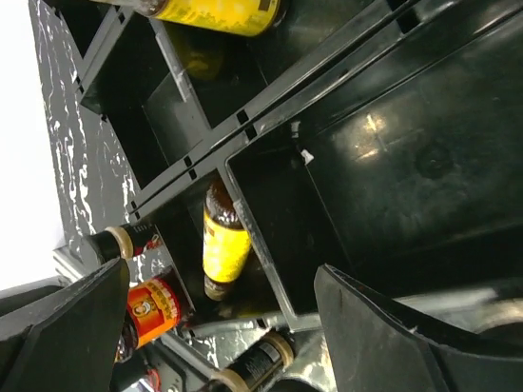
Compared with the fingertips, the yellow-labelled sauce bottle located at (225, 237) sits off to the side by four millimetres to the right.
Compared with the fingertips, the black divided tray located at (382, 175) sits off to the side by one hundred five millimetres to the right.
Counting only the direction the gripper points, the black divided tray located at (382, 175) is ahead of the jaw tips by ninety-six millimetres.
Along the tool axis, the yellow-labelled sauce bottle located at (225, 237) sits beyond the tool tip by eighty-two millimetres.
